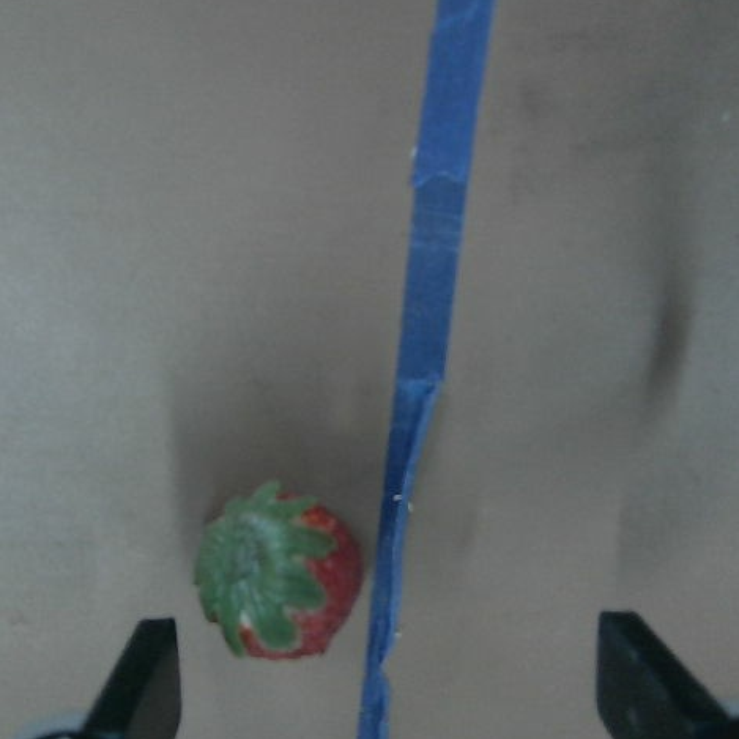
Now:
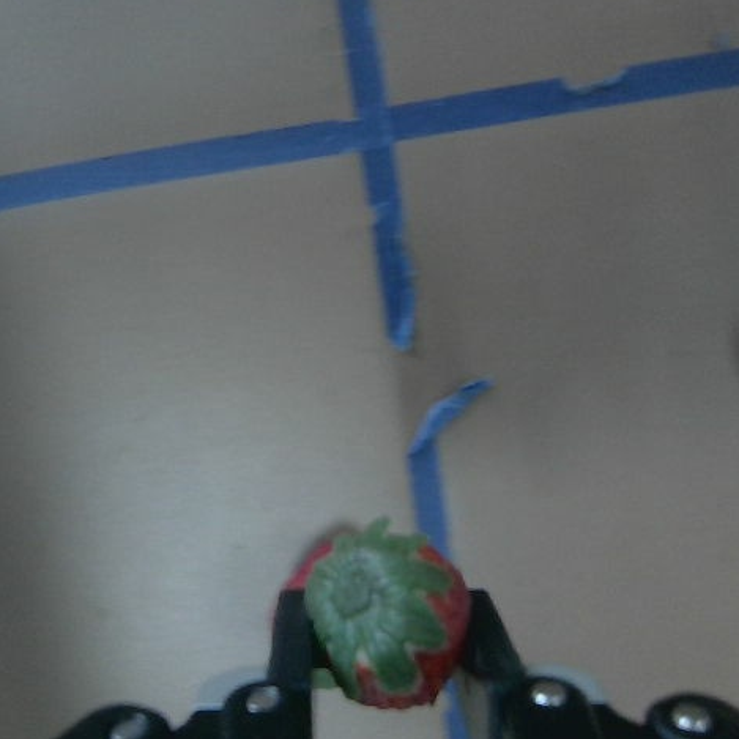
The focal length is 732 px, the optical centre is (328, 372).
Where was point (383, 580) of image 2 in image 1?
moved
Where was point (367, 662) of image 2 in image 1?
moved
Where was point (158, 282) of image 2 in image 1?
out of view
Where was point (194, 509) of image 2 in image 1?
out of view
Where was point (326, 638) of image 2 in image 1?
moved
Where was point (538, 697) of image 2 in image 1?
on the gripper
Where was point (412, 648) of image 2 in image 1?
moved
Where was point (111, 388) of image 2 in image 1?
out of view
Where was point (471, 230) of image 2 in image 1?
out of view
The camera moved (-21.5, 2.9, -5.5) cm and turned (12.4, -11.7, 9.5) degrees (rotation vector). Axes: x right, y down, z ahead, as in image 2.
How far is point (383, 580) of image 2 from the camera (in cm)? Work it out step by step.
Same point in image 1: it moved, so can't triangulate
Depth by eye ~ 13.6 cm
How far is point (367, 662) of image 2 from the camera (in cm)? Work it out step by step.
Same point in image 1: it moved, so can't triangulate
Depth by eye ~ 13.0 cm
